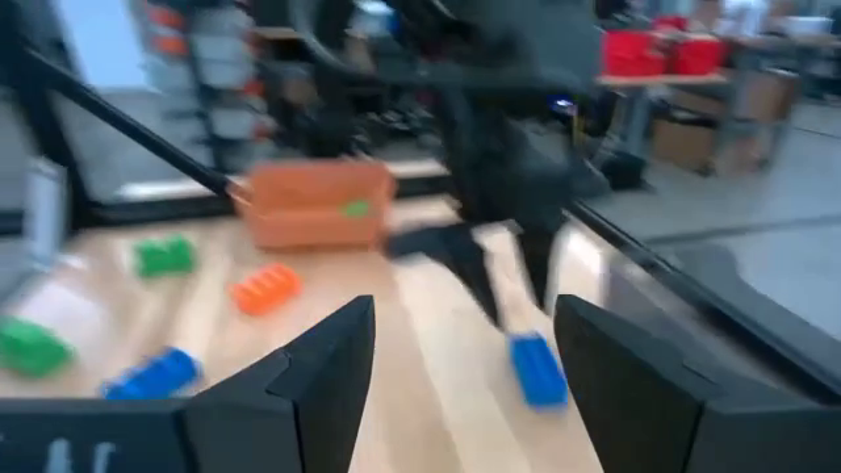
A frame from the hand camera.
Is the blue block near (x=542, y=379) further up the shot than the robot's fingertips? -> No.
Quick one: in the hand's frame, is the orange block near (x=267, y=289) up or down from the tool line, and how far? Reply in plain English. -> The TCP, moving up or down in the tool frame to center on the orange block near (x=267, y=289), needs to go 15.3 cm down.
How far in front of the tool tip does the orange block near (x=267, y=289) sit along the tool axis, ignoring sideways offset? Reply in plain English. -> The along-axis distance from the fingertips to the orange block near (x=267, y=289) works out to 30.8 cm.
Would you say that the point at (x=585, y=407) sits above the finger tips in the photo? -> No.
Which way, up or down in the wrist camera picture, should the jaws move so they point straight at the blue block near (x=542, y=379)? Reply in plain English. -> In this camera frame, the fingers aim at the blue block near (x=542, y=379) once they move down.
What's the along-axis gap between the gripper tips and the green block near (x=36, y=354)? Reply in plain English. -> The axial distance from the jaws to the green block near (x=36, y=354) is 20.8 cm.
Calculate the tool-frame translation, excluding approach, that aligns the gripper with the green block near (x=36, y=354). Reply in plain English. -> To center the green block near (x=36, y=354) on the tool axis, the gripper moves 34.2 cm left and 16.3 cm down.
